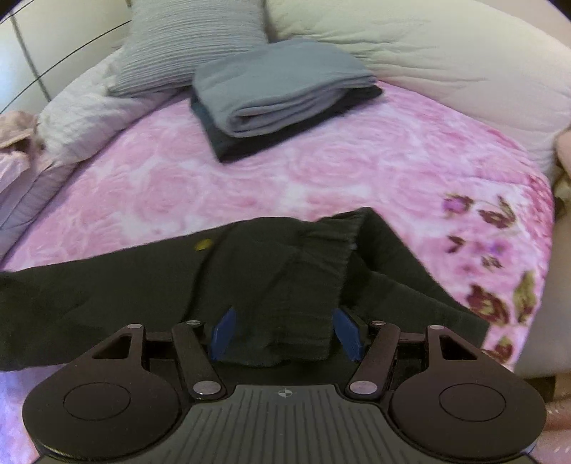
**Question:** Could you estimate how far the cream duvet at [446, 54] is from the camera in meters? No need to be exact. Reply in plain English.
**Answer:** The image puts the cream duvet at [446, 54] at a depth of 0.36 meters.

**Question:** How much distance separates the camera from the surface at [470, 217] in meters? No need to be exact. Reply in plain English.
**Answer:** From where the picture was taken, the surface at [470, 217] is about 0.29 meters away.

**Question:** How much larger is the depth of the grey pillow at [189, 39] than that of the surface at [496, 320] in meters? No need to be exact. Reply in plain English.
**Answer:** The camera's distance to the grey pillow at [189, 39] is greater than its distance to the surface at [496, 320] by 0.24 meters.

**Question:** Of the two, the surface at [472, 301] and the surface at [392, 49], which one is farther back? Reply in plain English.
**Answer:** Between the surface at [472, 301] and the surface at [392, 49], the more distant from the lens is the surface at [392, 49].

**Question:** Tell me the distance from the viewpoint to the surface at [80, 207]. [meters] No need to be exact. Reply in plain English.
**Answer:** From the viewpoint of this photo, the surface at [80, 207] is 0.41 meters away.

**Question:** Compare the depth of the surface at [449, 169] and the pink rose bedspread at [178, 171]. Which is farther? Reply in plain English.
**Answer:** Comparing the pink rose bedspread at [178, 171] and the surface at [449, 169], the more distant object is the pink rose bedspread at [178, 171].

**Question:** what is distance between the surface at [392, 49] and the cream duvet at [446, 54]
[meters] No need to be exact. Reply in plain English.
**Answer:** The estimated distance from the cream duvet at [446, 54] to the surface at [392, 49] is 0.12 meters.

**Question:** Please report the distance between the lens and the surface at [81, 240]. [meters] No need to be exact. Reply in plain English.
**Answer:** The camera sees the surface at [81, 240] at a depth of 0.37 meters.

